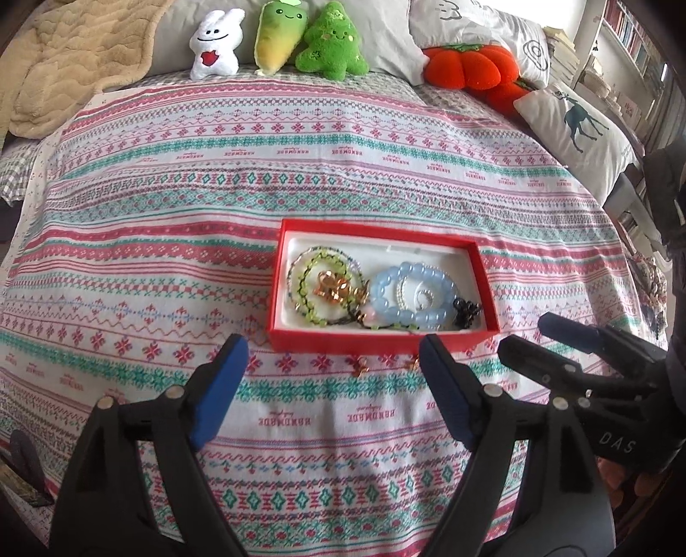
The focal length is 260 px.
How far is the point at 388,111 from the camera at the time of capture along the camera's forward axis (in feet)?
1.20

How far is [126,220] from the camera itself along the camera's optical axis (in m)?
0.23

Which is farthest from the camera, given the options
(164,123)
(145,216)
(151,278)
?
(164,123)

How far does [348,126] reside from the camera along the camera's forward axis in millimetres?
332

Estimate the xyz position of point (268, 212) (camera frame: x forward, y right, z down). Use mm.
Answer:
(259, -65, -59)

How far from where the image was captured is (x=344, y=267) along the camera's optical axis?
0.679 feet

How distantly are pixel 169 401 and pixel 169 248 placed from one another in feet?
0.63

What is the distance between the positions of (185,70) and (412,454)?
816mm

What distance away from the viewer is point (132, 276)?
19.4 centimetres

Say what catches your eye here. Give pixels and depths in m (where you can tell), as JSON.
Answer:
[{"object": "pale blue bead bracelet", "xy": [411, 293]}, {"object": "green bead bracelet", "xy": [311, 278]}, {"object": "orange pumpkin cushion", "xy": [467, 64], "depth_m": 0.495}, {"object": "black hair clip", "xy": [467, 310], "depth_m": 0.190}, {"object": "deer pillow", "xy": [582, 124]}, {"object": "red jewelry box", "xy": [377, 336], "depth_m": 0.167}]

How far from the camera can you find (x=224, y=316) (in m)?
0.20

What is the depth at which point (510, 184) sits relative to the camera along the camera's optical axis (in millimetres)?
361

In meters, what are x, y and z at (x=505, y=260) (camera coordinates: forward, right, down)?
(0.276, 0.215, -0.012)

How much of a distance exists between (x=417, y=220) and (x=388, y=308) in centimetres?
13.2

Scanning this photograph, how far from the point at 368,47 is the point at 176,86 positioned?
457mm

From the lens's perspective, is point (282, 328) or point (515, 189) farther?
point (515, 189)

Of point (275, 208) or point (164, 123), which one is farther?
point (164, 123)

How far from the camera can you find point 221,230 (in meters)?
0.23
